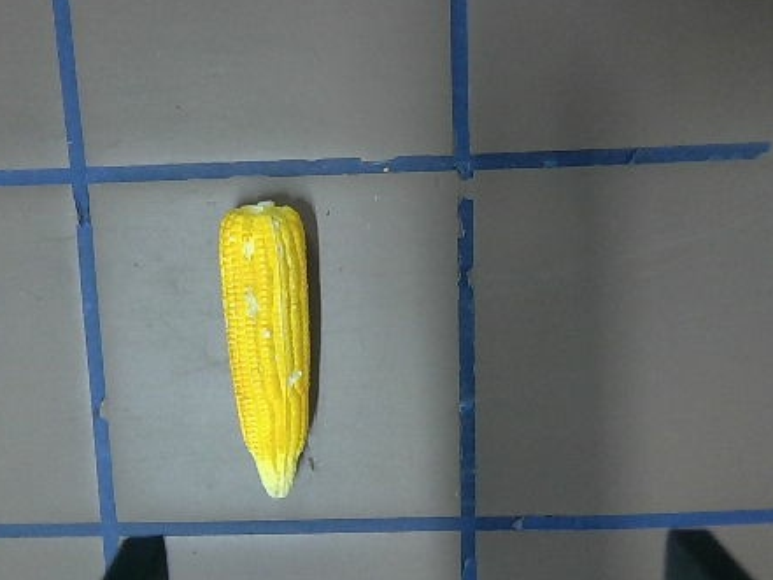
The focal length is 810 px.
Question: Tell me the width of the corn in the real world.
A) 0.024 meters B) 0.050 meters C) 0.011 meters
Answer: B

Question: how long is the thing, the corn
A) 0.118 meters B) 0.185 meters
Answer: B

Question: How far off is the corn from whoever took this picture?
A) 0.290 meters B) 0.473 meters
Answer: B

